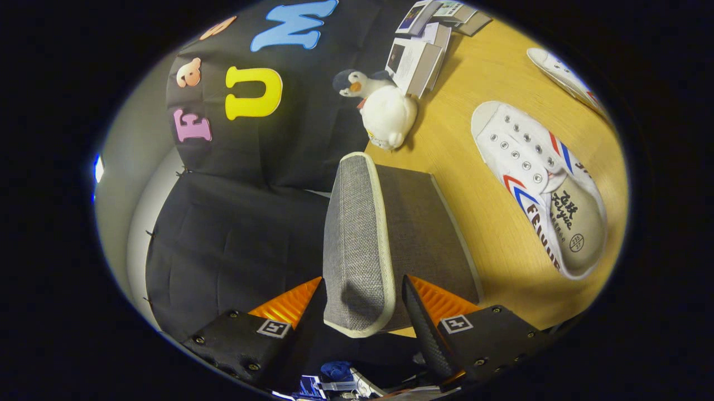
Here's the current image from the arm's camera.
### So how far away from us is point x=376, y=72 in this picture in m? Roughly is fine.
approx. 0.39 meters

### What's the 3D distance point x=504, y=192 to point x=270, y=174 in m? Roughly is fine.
approx. 1.15 meters

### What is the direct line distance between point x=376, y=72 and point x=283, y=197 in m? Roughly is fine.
approx. 0.91 meters

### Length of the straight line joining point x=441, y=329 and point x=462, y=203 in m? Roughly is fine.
approx. 0.25 meters

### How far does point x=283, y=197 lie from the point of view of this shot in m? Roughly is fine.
approx. 1.03 meters

